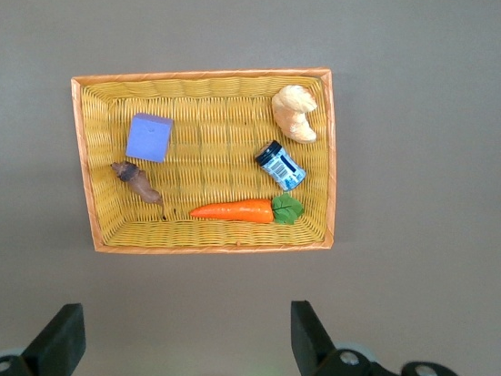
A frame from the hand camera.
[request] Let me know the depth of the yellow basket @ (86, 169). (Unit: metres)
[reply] The depth of the yellow basket @ (86, 169) is 0.553 metres.
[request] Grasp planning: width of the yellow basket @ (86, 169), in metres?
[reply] For the yellow basket @ (86, 169), the width is 0.399 metres.
